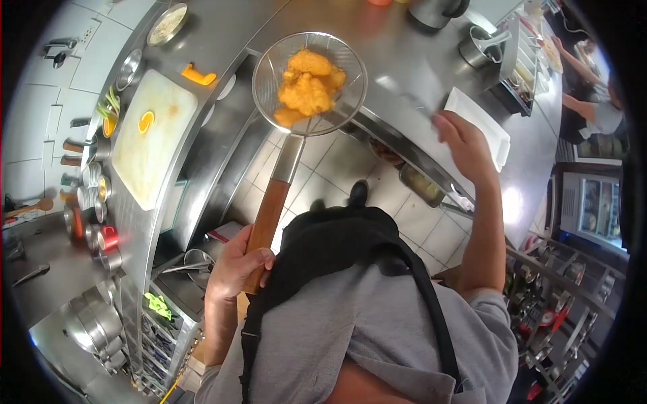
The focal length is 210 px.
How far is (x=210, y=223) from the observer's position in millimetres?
1121

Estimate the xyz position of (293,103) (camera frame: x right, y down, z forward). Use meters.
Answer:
(-0.051, -0.191, 0.374)

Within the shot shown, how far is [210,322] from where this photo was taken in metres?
0.273

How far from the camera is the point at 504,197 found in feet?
1.586

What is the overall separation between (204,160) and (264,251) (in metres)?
0.782

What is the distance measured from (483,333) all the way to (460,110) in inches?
18.75

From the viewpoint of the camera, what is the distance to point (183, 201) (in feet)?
2.891

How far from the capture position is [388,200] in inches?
50.51

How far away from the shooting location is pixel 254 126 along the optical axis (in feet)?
3.767

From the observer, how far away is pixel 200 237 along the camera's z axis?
995mm

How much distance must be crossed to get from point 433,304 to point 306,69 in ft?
1.409

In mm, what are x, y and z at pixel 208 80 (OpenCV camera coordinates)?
(-295, -320, 425)

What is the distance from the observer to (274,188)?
34.5 cm

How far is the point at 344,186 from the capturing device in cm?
129.3

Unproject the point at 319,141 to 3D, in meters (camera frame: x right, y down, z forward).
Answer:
(-0.001, -0.367, 1.256)
